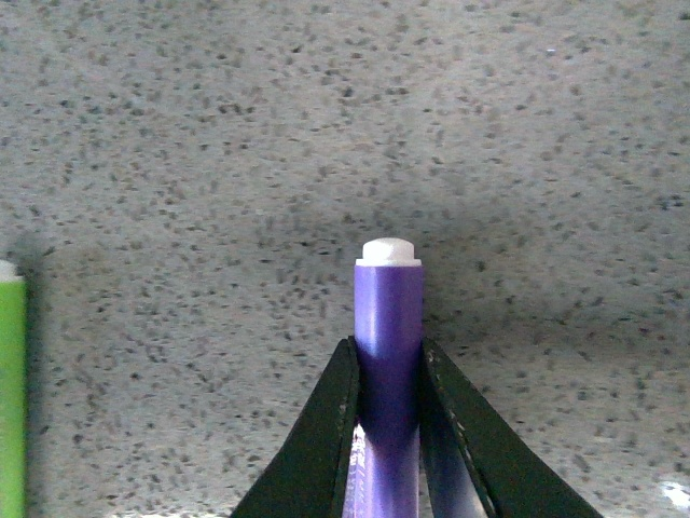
From the lens, point (x=541, y=243) is about 101 mm away.
The direct distance between point (x=570, y=183) and point (x=275, y=350) works out to 82 mm.
The estimated depth of point (x=93, y=305) from the camera is 120 mm.
